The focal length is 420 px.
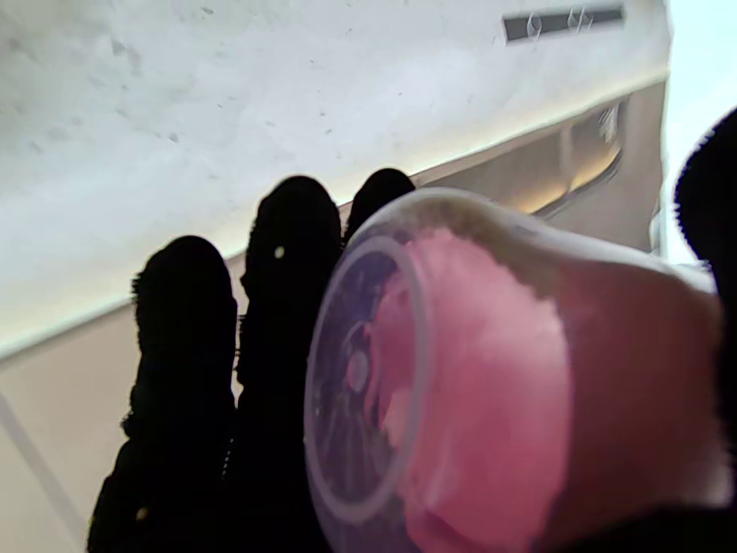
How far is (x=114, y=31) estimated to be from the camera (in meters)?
0.357

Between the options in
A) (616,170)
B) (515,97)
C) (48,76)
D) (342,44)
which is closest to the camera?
(48,76)

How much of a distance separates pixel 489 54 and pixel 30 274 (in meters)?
0.573

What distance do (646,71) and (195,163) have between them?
2.812ft

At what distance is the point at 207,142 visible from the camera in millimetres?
383

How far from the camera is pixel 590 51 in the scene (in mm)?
686

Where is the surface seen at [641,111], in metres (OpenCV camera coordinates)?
(0.538, -0.325, 0.811)

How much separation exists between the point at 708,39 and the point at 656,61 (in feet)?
0.509

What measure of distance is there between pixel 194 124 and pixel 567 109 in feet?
1.832

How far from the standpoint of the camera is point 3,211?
0.313m

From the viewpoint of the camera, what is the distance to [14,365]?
32.5cm

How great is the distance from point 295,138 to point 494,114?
11.66 inches

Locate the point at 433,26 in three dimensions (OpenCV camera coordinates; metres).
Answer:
(0.081, -0.313, 0.521)

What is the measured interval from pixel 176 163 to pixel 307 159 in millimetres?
126

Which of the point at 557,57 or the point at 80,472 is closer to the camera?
the point at 80,472

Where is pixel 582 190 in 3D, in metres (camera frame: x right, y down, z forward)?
(0.359, -0.145, 0.696)

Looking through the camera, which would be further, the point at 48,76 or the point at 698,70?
the point at 698,70

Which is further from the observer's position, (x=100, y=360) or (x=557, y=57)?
(x=557, y=57)

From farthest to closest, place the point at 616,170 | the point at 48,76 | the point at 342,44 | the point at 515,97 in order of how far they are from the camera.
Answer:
1. the point at 616,170
2. the point at 515,97
3. the point at 342,44
4. the point at 48,76

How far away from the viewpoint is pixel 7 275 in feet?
1.036

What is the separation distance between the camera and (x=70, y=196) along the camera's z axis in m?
0.332

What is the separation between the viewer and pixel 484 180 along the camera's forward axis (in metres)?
0.571

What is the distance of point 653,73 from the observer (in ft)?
2.644
